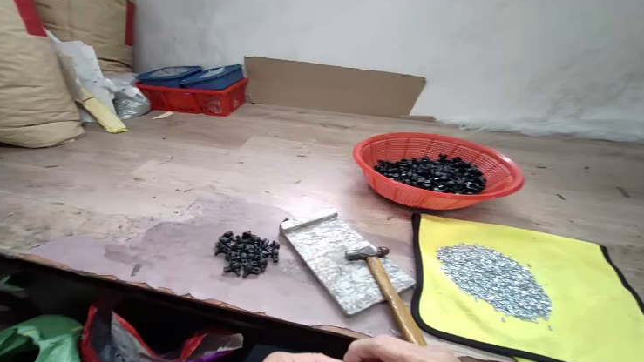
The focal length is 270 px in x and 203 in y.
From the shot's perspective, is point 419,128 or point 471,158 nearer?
point 471,158

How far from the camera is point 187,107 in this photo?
959 mm

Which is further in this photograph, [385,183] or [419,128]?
[419,128]

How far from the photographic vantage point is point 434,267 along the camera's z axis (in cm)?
40.5

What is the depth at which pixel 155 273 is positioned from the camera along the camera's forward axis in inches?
13.99

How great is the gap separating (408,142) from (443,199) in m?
0.25

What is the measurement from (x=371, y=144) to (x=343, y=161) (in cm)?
10.2

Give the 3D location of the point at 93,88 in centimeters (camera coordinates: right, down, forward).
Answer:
(-67.2, -35.8, 79.8)

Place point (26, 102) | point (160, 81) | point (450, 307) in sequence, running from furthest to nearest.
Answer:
point (160, 81) → point (26, 102) → point (450, 307)

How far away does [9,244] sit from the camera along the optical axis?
1.268 feet

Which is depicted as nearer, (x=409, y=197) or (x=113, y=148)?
(x=409, y=197)

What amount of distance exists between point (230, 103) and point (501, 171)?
836 mm

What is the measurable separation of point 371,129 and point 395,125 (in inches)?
3.82

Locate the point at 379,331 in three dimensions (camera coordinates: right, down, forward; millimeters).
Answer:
(70, 241, 311)

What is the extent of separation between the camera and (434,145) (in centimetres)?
68.6

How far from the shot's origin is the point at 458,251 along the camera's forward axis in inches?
17.33

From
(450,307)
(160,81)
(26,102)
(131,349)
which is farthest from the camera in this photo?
(160,81)

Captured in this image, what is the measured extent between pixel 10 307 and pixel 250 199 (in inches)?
49.16

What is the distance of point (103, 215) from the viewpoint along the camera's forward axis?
462 millimetres

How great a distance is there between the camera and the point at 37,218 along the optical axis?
1.460ft

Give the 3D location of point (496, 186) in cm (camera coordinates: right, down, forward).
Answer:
(32.5, 2.0, 55.7)

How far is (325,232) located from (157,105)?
0.93 meters

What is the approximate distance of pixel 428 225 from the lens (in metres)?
0.49
